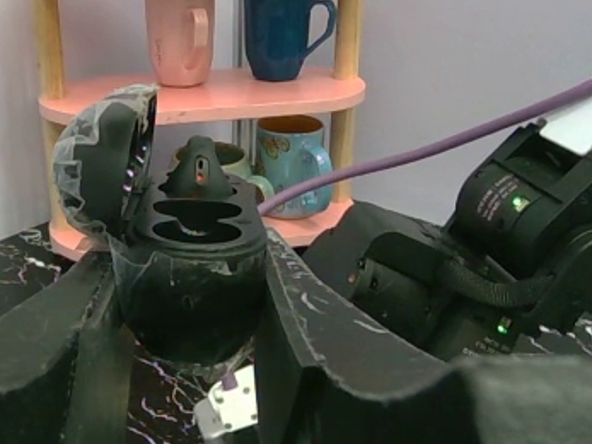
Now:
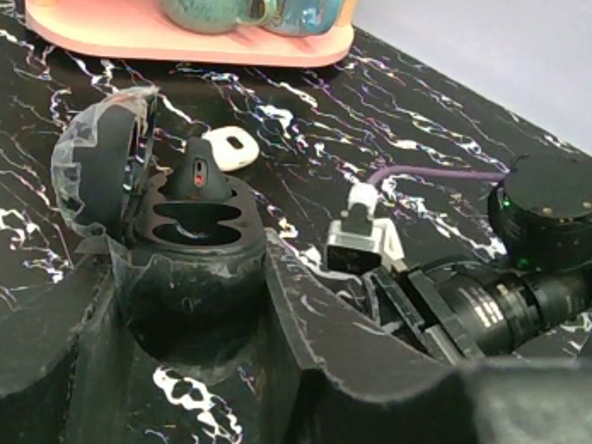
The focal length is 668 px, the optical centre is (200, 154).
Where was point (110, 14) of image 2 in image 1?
hidden
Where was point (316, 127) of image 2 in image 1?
hidden
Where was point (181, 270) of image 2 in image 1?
moved
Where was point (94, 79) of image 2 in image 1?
hidden
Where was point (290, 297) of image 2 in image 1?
on the gripper
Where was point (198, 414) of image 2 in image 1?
out of view
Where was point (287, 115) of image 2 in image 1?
hidden
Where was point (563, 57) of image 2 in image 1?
hidden
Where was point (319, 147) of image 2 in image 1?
hidden
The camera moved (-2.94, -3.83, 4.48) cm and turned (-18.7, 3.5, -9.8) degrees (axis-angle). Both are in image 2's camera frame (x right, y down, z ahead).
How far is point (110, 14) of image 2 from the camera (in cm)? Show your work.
Same point in image 1: hidden, so can't triangulate
Estimated depth ~ 75.2 cm
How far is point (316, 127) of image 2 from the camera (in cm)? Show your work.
Same point in image 1: hidden, so can't triangulate
Estimated depth ~ 70.4 cm
